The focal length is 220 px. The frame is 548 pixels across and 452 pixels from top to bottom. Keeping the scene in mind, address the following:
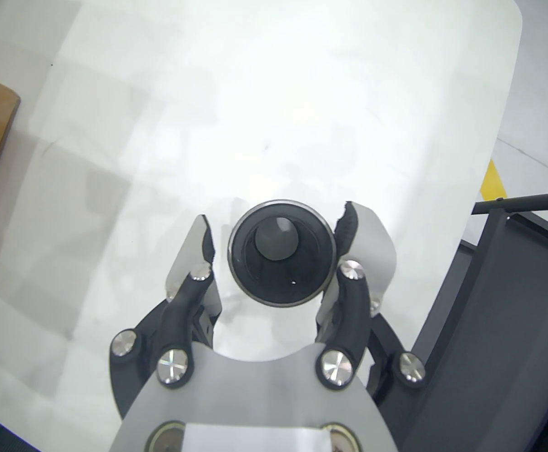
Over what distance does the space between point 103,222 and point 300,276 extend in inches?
6.61

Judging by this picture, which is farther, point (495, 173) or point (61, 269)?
point (495, 173)

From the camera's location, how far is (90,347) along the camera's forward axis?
174 millimetres

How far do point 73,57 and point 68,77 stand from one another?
0.02 metres

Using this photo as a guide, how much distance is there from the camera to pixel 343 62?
0.16 m

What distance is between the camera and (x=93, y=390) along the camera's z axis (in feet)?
0.58

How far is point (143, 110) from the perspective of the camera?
0.534ft

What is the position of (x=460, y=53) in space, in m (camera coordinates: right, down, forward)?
(0.156, -0.142, 0.162)

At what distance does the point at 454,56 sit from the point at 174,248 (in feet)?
0.91

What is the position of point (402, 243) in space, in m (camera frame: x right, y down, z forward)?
(0.100, 0.014, 0.172)

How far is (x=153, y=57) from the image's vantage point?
16.1cm

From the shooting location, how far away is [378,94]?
164 mm

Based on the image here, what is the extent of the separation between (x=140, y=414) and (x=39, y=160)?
230 mm

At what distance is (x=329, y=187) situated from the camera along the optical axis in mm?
168

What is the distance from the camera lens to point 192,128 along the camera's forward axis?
16.4 cm

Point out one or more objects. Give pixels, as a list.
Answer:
- dark metal rack [504, 280]

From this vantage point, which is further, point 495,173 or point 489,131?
point 495,173

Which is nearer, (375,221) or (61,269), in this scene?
(375,221)
